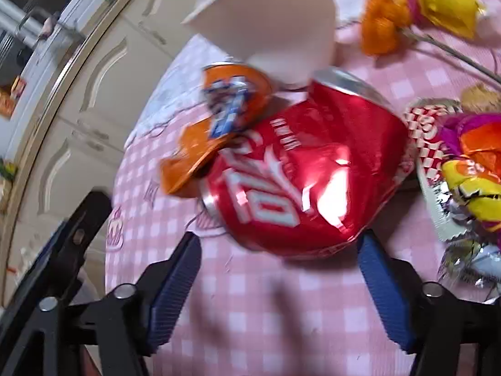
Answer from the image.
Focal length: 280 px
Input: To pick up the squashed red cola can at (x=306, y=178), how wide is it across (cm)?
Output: About 8.7 cm.
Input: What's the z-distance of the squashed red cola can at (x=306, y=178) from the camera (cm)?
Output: About 12.9 cm.
